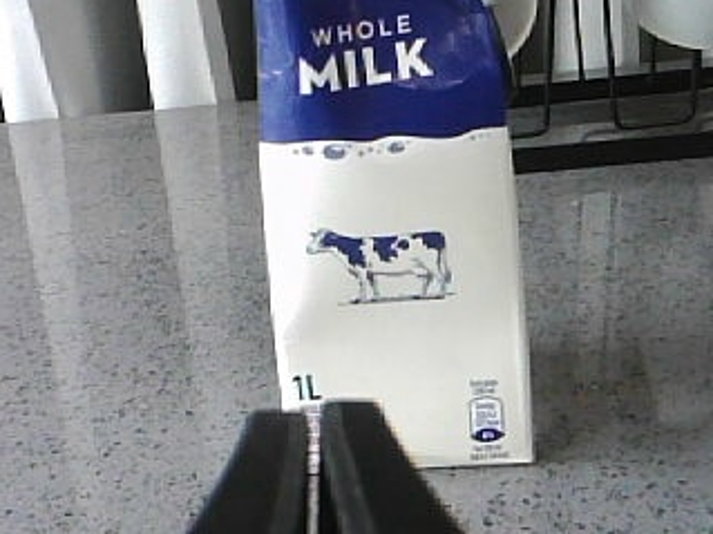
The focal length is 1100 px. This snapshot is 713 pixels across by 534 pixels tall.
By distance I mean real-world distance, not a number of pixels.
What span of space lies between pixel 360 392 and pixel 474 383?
33 millimetres

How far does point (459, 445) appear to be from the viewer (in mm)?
331

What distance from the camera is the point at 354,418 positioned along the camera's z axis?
0.109 metres

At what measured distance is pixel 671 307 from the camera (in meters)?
0.425

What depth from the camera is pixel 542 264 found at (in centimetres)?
47.2

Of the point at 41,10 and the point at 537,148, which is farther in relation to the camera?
the point at 41,10

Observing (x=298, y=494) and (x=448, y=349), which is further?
(x=448, y=349)

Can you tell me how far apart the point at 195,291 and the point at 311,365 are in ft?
0.538

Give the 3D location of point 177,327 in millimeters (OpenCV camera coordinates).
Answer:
(-72, 24, 445)

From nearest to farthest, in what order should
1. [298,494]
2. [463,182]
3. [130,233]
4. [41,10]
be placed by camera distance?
[298,494], [463,182], [130,233], [41,10]

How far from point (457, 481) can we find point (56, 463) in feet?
0.427

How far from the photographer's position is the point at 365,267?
0.306m

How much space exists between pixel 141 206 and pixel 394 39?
12.80 inches

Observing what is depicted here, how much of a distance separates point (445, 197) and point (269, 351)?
143mm

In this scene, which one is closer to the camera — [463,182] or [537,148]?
[463,182]

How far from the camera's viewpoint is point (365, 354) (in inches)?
12.56

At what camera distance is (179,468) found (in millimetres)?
351

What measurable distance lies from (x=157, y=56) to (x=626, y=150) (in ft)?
1.141

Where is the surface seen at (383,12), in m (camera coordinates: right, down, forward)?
(0.007, -0.066, 0.283)

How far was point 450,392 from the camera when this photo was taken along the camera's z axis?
0.323 m

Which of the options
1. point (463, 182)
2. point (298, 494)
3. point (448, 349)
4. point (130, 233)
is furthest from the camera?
point (130, 233)

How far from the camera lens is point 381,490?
0.306ft

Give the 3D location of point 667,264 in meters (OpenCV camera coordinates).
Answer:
(0.129, -0.001, 0.460)
